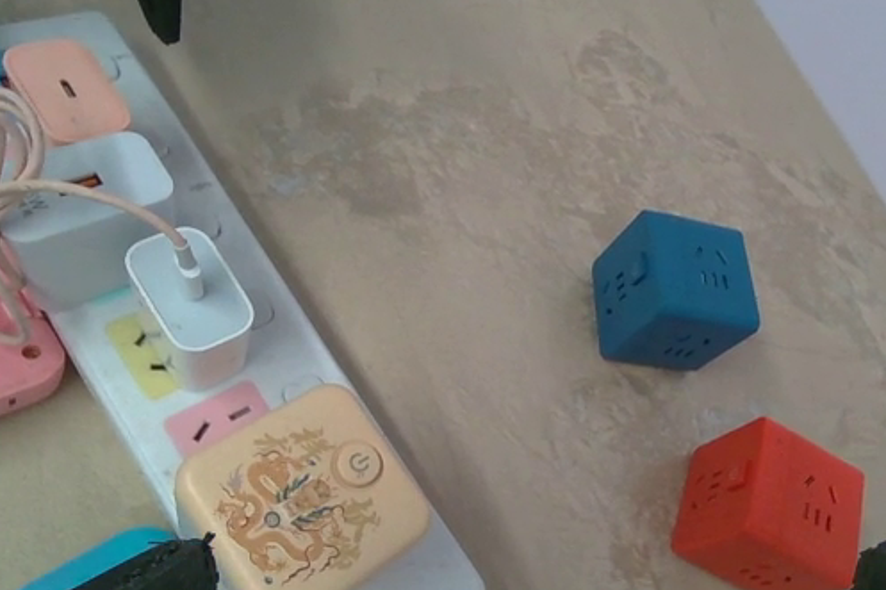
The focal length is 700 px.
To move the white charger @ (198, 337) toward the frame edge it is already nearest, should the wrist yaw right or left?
Right
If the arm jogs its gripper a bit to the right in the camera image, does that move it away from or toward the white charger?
Away from
